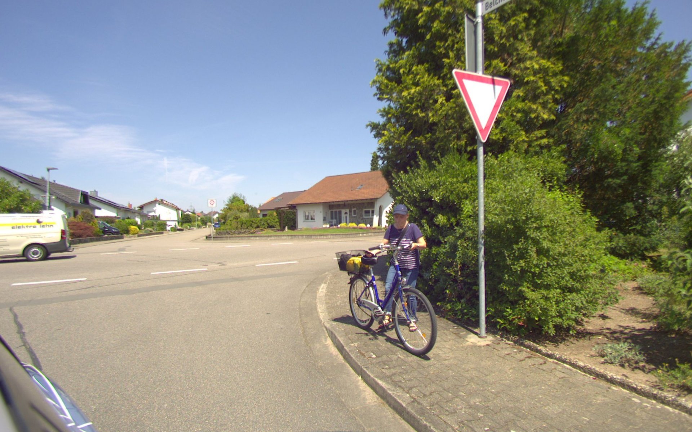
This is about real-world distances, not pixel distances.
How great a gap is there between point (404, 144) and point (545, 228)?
3.59m

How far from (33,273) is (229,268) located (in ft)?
18.7

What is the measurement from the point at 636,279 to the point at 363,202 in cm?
3803

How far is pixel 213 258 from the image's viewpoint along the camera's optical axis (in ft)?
46.0

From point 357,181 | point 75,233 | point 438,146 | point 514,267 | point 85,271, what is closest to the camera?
point 514,267

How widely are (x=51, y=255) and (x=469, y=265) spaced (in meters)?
16.1

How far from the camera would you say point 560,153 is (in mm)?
6534

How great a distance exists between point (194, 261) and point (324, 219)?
31.4m

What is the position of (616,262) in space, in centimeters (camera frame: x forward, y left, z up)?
(408, -313, -53)

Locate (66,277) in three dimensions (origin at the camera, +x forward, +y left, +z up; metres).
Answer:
(9.79, 7.45, -1.66)

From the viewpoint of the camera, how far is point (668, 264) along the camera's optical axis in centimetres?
437

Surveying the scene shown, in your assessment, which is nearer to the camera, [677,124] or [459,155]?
[459,155]

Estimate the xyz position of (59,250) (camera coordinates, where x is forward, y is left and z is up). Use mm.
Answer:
(14392, 11245, -1368)

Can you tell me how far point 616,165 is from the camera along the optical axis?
7.34m

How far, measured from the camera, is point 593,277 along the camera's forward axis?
12.7ft

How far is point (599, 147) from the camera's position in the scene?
22.0ft

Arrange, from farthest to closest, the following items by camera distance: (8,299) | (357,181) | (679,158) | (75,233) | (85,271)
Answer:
(357,181) > (75,233) > (85,271) > (679,158) > (8,299)

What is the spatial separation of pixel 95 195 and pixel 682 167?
85059 millimetres

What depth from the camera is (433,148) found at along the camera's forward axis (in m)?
6.87

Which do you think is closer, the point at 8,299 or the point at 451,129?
the point at 451,129

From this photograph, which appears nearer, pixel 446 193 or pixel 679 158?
pixel 446 193

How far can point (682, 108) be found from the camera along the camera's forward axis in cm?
661

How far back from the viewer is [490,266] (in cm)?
428
